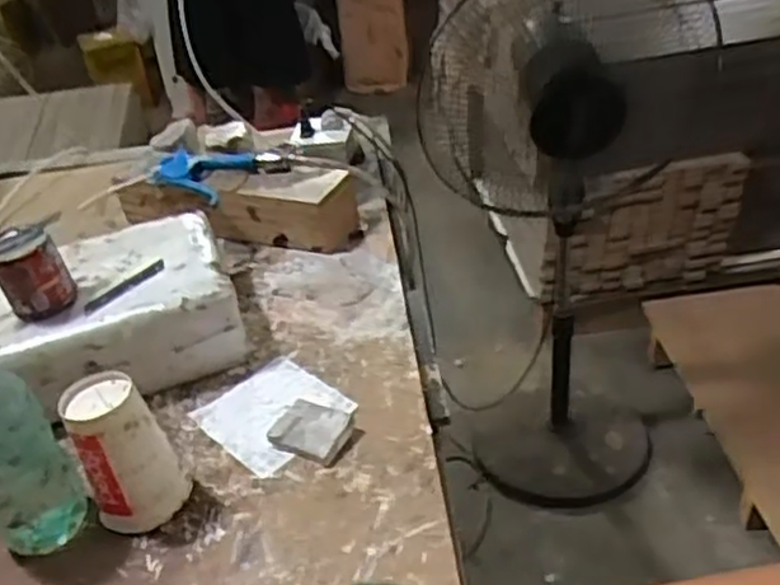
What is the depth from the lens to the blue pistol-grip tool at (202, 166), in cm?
107.7
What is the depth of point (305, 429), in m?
0.784
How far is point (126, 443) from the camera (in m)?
0.698
